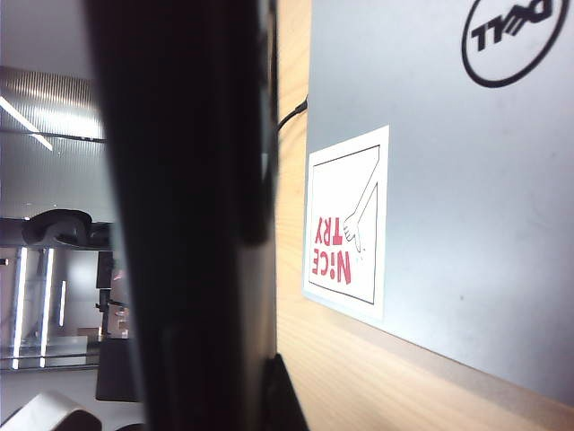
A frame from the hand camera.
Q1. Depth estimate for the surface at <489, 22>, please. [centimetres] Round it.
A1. Around 14 centimetres.

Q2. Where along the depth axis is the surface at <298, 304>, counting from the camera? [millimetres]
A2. Around 333 millimetres.

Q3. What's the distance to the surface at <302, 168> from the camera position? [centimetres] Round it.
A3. Around 34 centimetres.

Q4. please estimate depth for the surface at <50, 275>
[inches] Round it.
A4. Around 181 inches.

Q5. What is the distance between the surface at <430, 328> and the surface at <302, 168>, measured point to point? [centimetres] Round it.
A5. Around 20 centimetres.

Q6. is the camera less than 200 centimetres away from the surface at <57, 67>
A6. No.

